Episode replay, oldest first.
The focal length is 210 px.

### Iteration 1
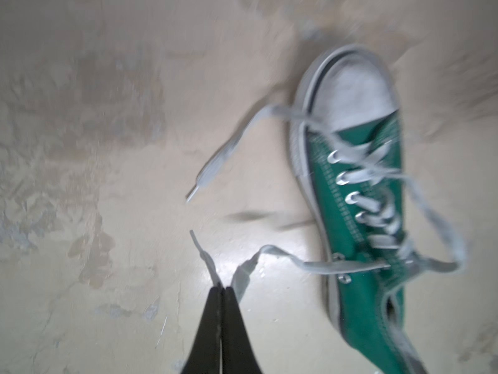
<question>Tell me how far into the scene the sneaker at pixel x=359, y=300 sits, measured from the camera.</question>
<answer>Looks like 19.2 centimetres.</answer>
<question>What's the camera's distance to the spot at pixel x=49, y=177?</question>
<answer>Roughly 17.3 centimetres.</answer>

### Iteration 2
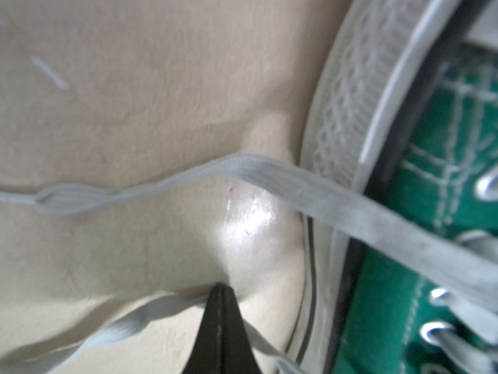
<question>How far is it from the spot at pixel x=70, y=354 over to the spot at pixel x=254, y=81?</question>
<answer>Approximately 13.0 centimetres.</answer>
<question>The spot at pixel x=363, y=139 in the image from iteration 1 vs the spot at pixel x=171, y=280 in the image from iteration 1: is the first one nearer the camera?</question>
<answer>yes</answer>
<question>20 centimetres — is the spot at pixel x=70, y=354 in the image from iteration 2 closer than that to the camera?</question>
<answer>yes</answer>
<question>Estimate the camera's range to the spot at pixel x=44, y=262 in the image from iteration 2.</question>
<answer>Maybe 6.7 centimetres.</answer>
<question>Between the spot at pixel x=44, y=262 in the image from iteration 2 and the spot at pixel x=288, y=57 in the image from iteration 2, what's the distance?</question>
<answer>Around 10.6 centimetres.</answer>
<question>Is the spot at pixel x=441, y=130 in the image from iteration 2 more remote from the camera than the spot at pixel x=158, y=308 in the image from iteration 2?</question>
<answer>no</answer>
